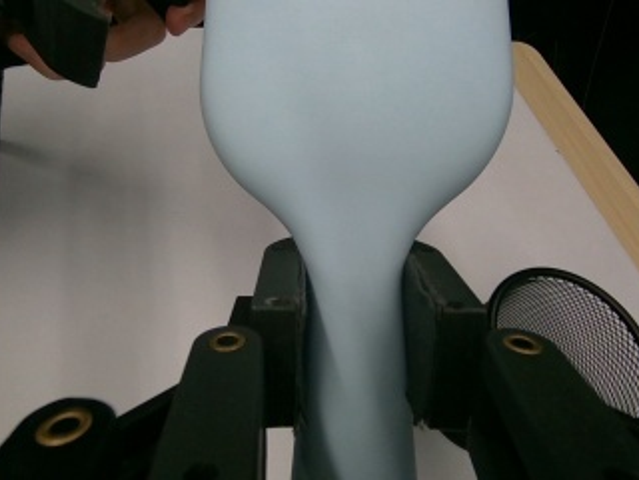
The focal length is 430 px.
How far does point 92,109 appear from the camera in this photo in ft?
1.183

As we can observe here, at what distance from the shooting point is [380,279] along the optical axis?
86mm

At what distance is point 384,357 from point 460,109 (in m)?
0.049

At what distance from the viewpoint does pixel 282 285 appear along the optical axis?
0.266ft

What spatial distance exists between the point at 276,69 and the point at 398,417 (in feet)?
0.231

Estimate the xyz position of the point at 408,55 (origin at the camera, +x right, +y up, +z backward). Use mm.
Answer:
(15, 31, -73)

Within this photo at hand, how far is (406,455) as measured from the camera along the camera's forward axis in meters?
0.089

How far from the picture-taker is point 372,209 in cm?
7.8

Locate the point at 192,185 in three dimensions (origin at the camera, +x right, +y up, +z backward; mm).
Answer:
(-101, 44, -341)

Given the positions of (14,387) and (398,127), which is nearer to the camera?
(398,127)

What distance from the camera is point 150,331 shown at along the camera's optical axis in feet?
0.918

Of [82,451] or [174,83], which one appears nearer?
[82,451]

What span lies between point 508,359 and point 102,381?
0.858 feet

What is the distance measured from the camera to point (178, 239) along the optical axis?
31.6cm

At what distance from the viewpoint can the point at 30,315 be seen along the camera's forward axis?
0.889ft

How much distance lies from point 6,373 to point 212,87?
267 mm

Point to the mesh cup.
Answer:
[576, 347]

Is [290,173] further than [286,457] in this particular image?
No
